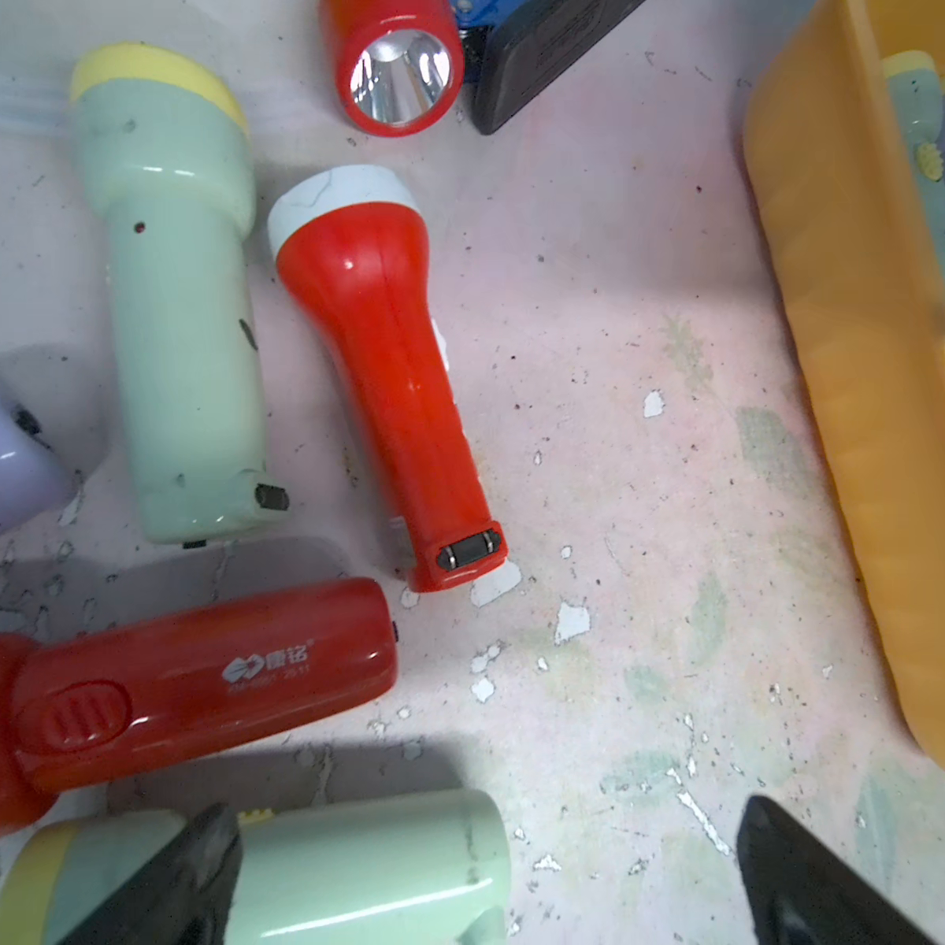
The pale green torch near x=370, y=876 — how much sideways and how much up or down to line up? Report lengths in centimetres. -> left 3.1, down 5.7
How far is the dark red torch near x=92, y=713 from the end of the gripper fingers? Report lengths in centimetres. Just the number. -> 9.4
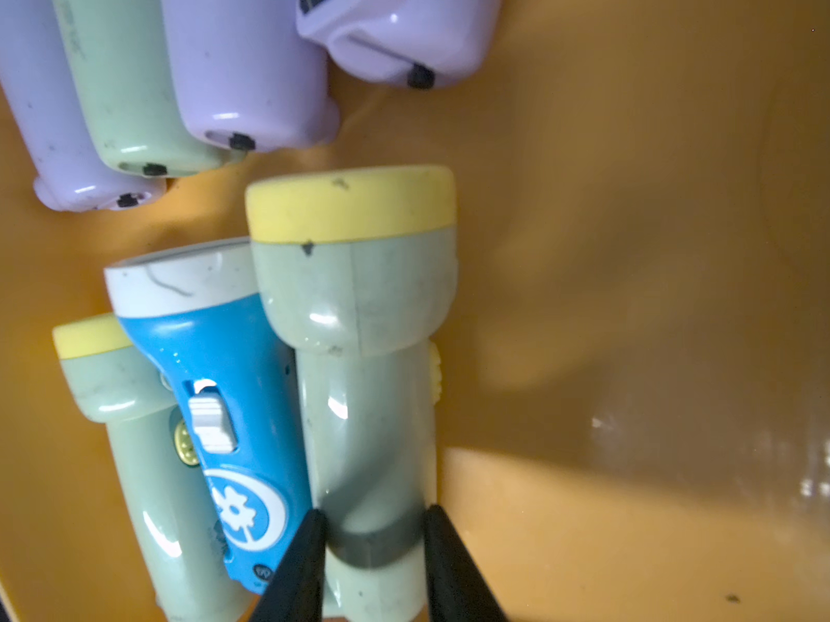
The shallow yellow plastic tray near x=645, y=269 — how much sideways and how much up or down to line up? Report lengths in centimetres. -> right 6.5, up 6.1
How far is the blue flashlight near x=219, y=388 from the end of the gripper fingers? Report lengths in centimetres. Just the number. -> 5.2
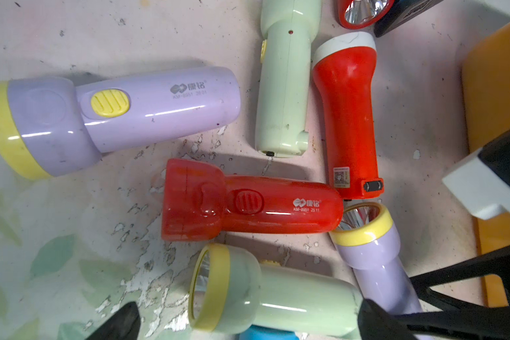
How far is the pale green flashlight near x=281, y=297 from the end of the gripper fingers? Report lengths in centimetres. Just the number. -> 4.7
